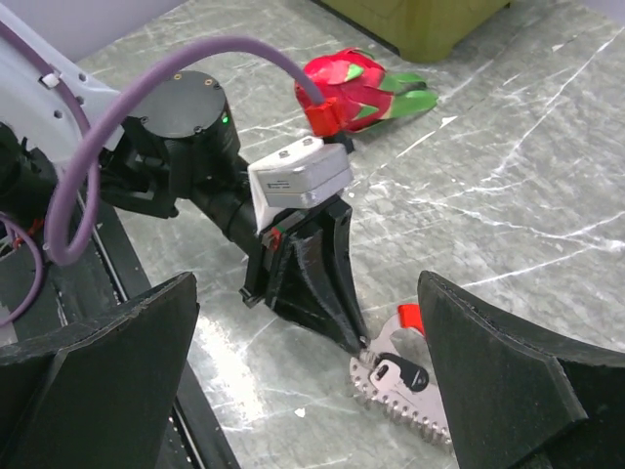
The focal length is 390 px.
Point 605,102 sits 472 millimeters from the camera.
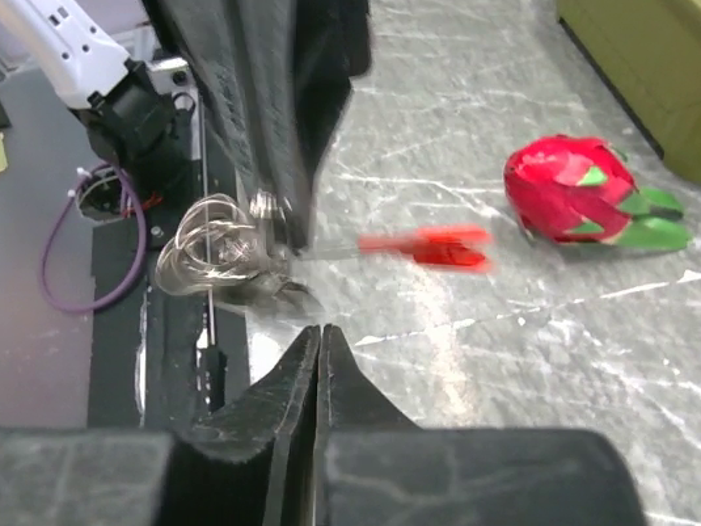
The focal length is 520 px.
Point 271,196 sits 124 millimeters from the camera.
